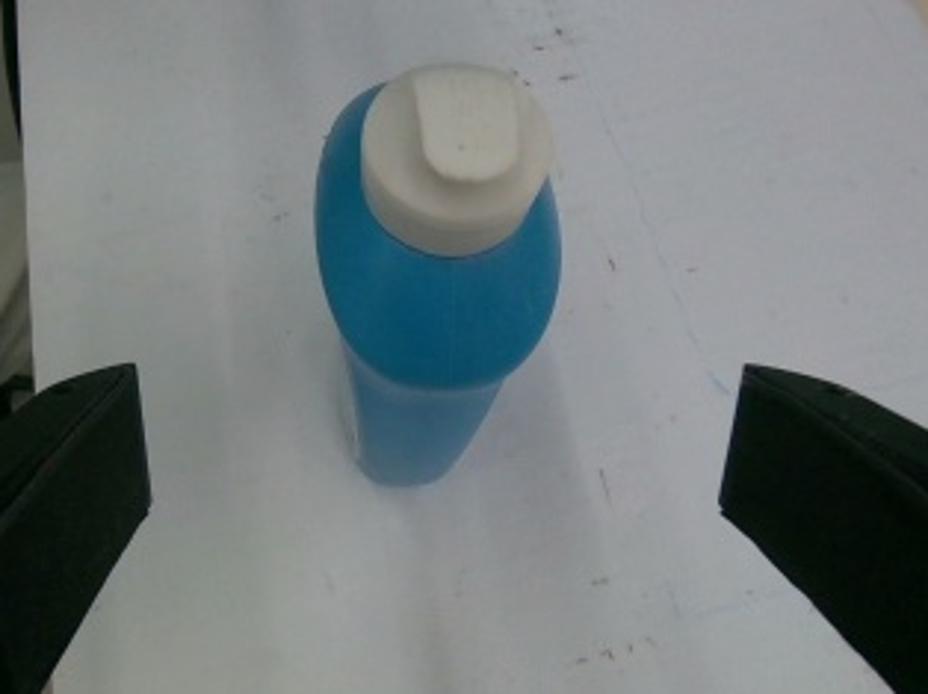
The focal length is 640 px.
How much is the width of the white cap? (Unit: centimetres) Round it. Tell me briefly. -> Close to 3 centimeters.
please estimate depth for the bottle
(Unit: centimetres) Round it. Tell me briefly. -> 10 centimeters from the camera.
